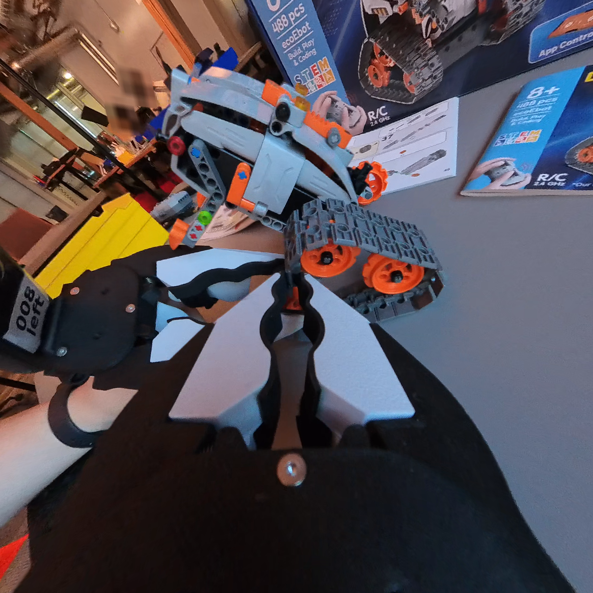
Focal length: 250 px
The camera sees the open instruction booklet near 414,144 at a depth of 25 cm.
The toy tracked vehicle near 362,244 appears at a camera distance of 12 cm.
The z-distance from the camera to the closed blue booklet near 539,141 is 17 cm.
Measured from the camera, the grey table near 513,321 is 13 cm away.
